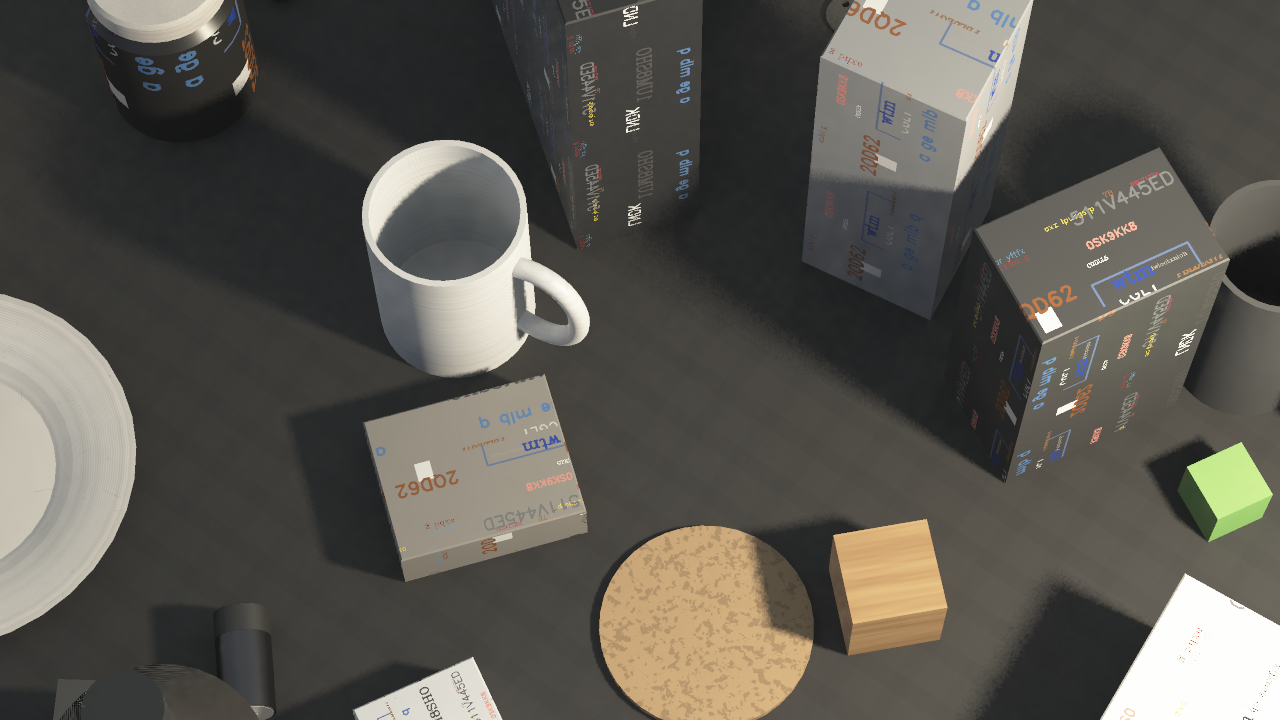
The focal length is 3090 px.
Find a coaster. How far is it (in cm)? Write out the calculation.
Position in the image: (706, 626)
Endpoints: (600, 623), (813, 623)
Span in pixels = 813 − 600 = 213 px
Actual span ≈ 9.9 cm
Depth = focal length × actual span ÷ span in pixels = 3090 × 9.9 ÷ 213 = 143.6 cm
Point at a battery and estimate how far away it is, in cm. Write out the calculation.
Position in the image: (246, 654)
Endpoints: (216, 664), (272, 660)
Span in pixels = √((272 − 216)² + (664 − 660)²) = 56 px
Actual span ≈ 2.5 cm
Depth = focal length × actual span ÷ span in pixels = 3090 × 2.5 ÷ 56 = 137.9 cm
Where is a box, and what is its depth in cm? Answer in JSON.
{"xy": [909, 141], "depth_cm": 136.5}
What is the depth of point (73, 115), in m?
1.558
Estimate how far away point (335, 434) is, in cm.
148.5
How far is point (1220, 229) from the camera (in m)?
1.426
